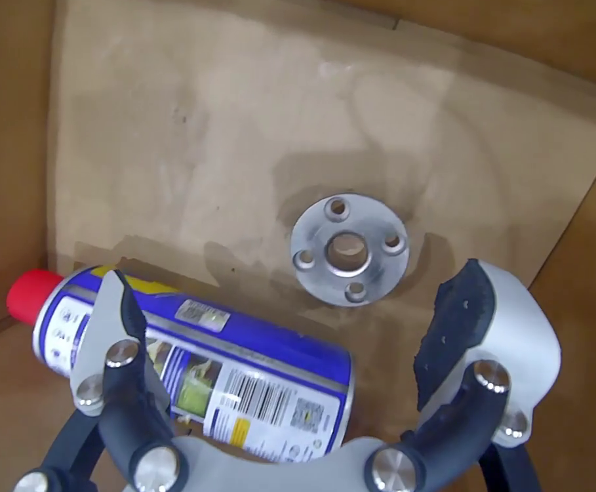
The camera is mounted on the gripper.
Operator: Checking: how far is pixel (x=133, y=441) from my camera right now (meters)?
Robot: 0.062 m
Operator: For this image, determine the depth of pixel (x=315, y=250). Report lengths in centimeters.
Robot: 14.7 cm
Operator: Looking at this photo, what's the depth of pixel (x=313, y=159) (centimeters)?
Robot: 16.0 cm
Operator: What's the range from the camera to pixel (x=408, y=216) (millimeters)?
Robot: 160 mm
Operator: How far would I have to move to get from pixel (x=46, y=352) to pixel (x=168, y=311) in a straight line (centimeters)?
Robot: 6.4 cm
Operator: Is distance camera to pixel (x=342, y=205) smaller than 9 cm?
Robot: Nope
